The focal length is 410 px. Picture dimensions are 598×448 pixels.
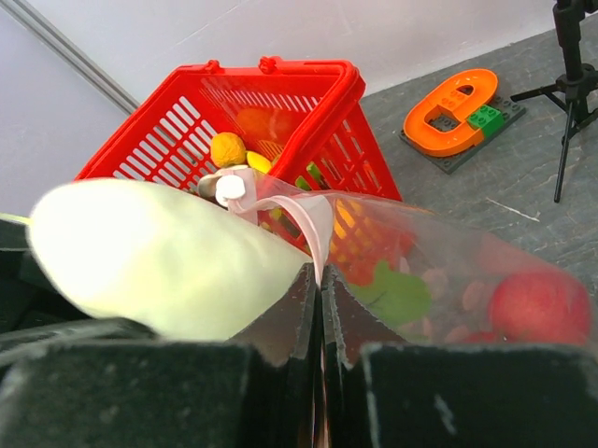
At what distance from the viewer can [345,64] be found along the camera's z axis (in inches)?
12.95

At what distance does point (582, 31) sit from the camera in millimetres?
522

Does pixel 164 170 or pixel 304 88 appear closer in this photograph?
pixel 304 88

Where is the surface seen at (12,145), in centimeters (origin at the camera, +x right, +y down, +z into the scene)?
(-54.0, -14.9, 79.2)

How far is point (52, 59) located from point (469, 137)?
33.53 inches

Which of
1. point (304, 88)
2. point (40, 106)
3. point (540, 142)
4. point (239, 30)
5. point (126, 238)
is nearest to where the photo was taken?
point (126, 238)

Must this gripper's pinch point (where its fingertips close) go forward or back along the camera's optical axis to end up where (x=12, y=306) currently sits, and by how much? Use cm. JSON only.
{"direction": "forward", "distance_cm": 3.9}

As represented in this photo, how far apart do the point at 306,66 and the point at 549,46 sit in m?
0.398

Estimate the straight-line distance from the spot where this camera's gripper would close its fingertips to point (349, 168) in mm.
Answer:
230

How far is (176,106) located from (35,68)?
0.377 metres

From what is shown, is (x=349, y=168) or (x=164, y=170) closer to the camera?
(x=349, y=168)

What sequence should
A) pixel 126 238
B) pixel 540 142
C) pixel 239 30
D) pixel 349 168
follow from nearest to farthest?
pixel 126 238, pixel 349 168, pixel 540 142, pixel 239 30

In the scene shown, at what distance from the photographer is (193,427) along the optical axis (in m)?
0.030

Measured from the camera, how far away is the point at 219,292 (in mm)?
136

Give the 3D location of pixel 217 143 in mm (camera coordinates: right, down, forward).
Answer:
(-134, -134, 677)

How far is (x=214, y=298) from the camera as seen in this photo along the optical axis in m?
0.136

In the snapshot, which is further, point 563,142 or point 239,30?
point 239,30

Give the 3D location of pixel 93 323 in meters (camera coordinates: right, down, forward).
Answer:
(-0.067, 0.033, 0.136)

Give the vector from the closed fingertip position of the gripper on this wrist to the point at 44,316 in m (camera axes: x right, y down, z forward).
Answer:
(-0.126, 0.026, 0.045)

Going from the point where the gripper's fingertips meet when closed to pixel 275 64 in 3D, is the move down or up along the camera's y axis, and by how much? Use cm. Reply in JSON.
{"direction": "up", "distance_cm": 18.1}

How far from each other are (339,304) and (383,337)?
0.022 m

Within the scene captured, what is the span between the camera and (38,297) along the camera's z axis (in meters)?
0.198

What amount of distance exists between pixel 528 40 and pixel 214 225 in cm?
62.8

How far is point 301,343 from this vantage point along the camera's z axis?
0.078 metres

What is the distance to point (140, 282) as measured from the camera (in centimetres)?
13.0

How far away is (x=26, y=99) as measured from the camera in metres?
0.822

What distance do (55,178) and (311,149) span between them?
2.388ft
